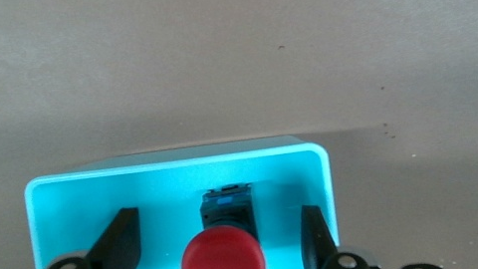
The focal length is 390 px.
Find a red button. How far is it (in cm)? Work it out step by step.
Pixel: (223, 258)
Endpoints: (181, 268), (265, 268)
Span in the image = 265 − 181 = 84 px
True span ≈ 3.7 cm
Depth = focal length × true span / span in the image = 390 × 3.7 / 84 = 17.2 cm
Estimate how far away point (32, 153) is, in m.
0.250
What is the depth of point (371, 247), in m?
0.243
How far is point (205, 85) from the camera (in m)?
0.246
